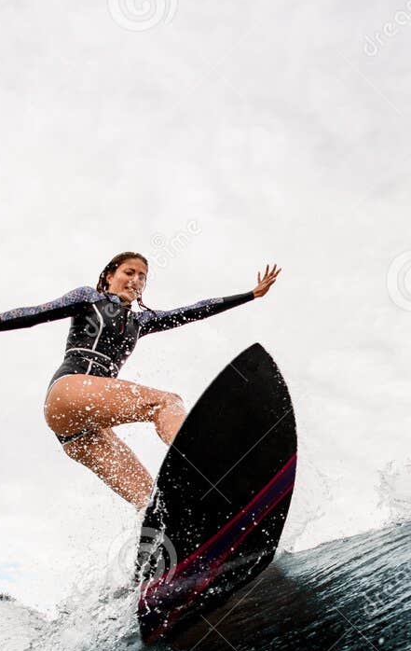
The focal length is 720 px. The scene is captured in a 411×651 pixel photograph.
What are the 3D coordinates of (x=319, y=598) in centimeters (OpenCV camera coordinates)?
(82, 198, 488)

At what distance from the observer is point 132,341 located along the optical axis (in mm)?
5867

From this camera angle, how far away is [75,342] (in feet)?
18.5

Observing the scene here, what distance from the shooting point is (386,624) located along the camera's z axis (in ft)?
12.7

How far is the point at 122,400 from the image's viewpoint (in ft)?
17.5

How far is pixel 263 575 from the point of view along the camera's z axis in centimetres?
616

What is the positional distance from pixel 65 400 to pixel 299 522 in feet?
7.90

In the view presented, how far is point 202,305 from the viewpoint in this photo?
6.13 m

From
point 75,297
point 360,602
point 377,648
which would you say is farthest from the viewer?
point 75,297

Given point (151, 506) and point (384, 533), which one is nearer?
point (151, 506)

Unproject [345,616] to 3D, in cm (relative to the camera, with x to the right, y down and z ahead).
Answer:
(88, 185, 424)

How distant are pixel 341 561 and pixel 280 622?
1563 mm

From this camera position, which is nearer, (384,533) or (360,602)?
(360,602)

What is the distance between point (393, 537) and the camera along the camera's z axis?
19.8 ft

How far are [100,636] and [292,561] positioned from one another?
2.35 metres

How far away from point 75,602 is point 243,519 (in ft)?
5.77

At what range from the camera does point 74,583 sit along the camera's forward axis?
5907mm

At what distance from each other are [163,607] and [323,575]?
1409 millimetres

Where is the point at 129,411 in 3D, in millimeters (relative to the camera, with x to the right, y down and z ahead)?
(-560, 669, 5383)

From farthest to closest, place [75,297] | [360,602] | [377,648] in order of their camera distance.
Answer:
[75,297]
[360,602]
[377,648]

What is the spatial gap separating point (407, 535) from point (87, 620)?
2.75m

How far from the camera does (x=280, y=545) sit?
560 cm

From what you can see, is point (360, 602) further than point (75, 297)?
No
